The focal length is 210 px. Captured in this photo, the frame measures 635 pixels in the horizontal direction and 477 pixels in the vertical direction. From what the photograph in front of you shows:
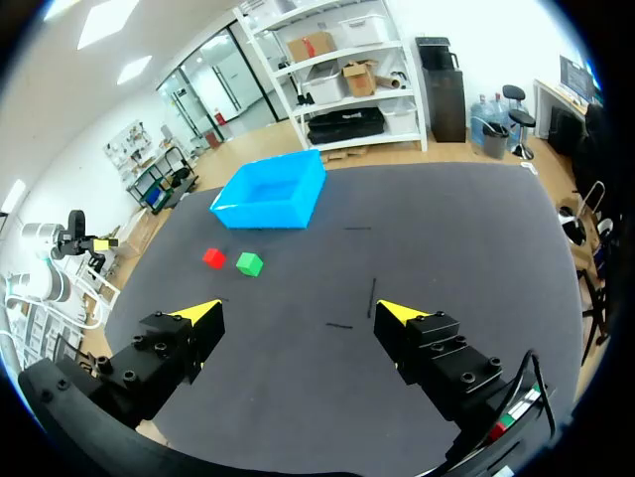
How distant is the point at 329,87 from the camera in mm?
1332

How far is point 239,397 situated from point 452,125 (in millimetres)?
2111

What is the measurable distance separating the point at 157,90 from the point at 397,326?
5.704 meters

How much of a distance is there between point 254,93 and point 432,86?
3120 millimetres

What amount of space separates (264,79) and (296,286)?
3.862 m

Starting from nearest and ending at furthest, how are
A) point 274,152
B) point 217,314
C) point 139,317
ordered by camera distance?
point 217,314 → point 139,317 → point 274,152

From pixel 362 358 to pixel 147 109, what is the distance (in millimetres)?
5446

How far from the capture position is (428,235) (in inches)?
11.13

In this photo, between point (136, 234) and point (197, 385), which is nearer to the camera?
point (197, 385)

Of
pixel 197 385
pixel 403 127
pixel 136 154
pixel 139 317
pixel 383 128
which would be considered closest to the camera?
pixel 197 385

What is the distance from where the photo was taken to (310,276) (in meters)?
0.320

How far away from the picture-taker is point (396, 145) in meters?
1.697

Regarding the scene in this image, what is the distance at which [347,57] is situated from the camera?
4.291 ft

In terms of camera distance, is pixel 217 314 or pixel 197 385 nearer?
pixel 217 314

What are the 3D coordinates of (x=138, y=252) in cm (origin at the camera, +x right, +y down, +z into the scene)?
(-256.4, 32.5, 245.1)

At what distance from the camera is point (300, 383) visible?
215 millimetres

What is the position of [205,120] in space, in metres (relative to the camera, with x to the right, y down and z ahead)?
(-2.138, -2.364, 3.666)

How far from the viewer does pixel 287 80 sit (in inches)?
110.36

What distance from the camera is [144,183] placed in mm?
3148

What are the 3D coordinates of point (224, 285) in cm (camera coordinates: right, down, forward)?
(-15.7, 10.4, 37.5)

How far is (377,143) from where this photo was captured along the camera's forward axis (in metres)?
1.823

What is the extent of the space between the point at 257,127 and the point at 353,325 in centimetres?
414.1

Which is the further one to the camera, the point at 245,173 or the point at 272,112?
the point at 272,112
